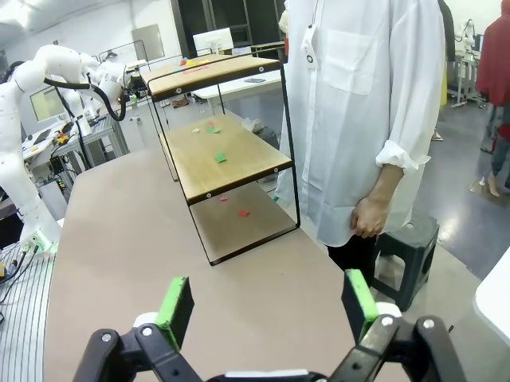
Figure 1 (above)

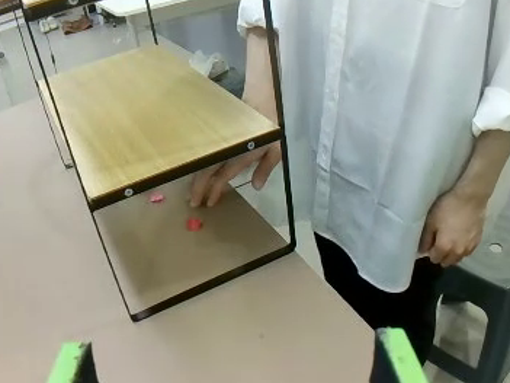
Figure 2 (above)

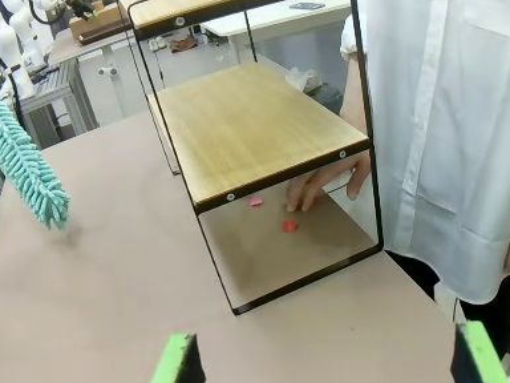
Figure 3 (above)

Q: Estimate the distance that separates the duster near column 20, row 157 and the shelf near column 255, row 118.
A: 0.41 m.
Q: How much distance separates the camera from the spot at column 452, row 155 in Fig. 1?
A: 2.12 m.
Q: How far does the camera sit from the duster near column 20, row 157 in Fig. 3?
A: 0.74 m.
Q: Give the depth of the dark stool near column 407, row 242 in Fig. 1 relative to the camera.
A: 1.02 m.
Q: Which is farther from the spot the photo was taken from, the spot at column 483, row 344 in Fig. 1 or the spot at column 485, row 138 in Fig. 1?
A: The spot at column 485, row 138 in Fig. 1.
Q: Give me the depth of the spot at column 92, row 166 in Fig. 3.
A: 1.01 m.
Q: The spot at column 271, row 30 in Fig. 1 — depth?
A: 6.77 m.
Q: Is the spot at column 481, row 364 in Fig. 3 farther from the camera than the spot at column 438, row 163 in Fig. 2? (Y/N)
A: N.
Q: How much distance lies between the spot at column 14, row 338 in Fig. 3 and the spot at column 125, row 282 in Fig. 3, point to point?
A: 0.19 m.
